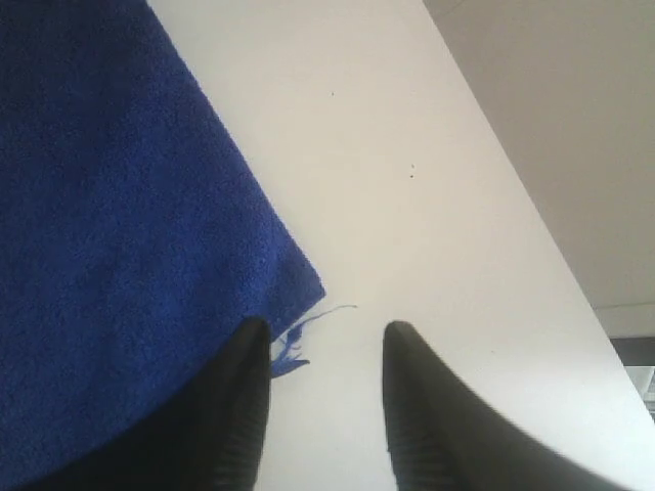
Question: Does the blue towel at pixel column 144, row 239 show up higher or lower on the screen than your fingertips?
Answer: higher

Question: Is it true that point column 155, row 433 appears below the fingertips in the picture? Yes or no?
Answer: yes

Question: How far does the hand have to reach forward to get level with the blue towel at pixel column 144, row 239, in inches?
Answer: 2.7 inches

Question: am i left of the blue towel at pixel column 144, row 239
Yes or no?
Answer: no

